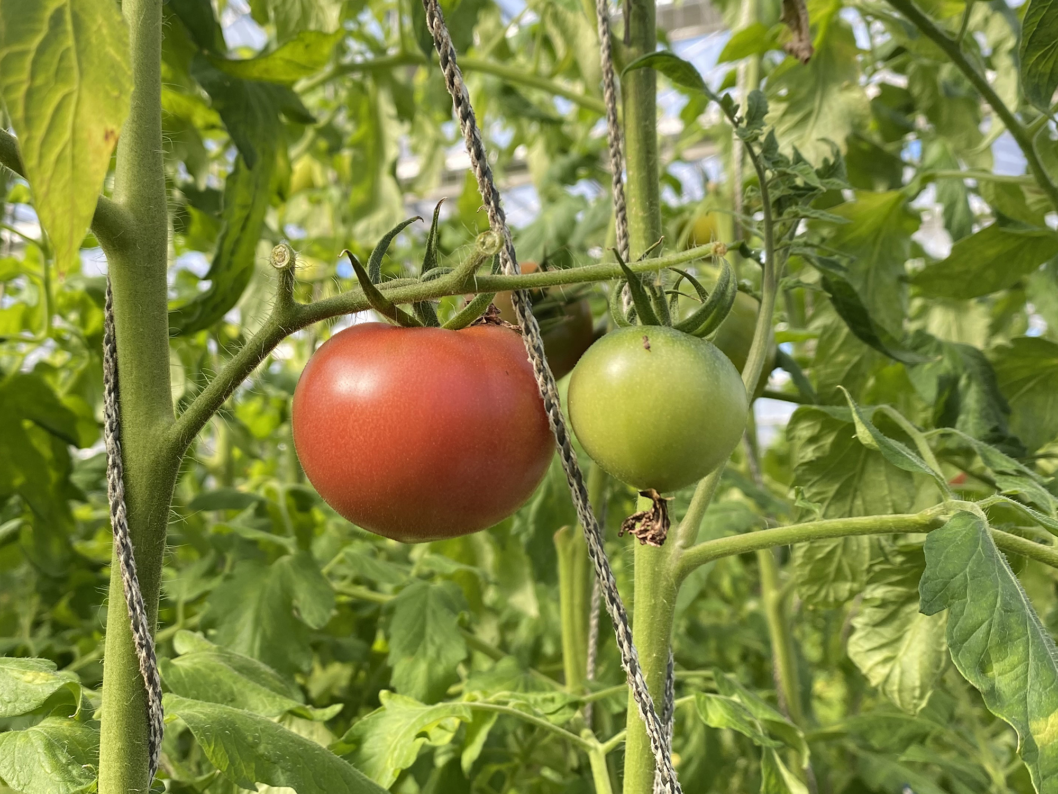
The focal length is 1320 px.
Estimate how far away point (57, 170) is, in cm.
29.3
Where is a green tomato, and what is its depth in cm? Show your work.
Pixel: (657, 405)
Edges: (570, 380), (741, 431)
Size in pixels = sqrt((741 - 570)^2 + (431 - 380)^2) = 178 px
Physical size ≈ 4.9 cm
Depth = focal length * physical size / size in pixels = 1320 * 4.9 / 178 = 36.3 cm
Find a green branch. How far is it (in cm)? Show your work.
Pixel: (356, 303)
Edges: (170, 430), (720, 243)
Size in pixels = sqrt((720 - 170)^2 + (430 - 243)^2) = 581 px
Physical size ≈ 16.4 cm
Depth = focal length * physical size / size in pixels = 1320 * 16.4 / 581 = 37.3 cm
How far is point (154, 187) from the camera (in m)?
0.399
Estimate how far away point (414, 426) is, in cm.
38.1
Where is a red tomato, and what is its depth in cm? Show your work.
Pixel: (422, 429)
Edges: (293, 416), (553, 441)
Size in pixels = sqrt((553 - 293)^2 + (441 - 416)^2) = 261 px
Physical size ≈ 7.7 cm
Depth = focal length * physical size / size in pixels = 1320 * 7.7 / 261 = 38.9 cm
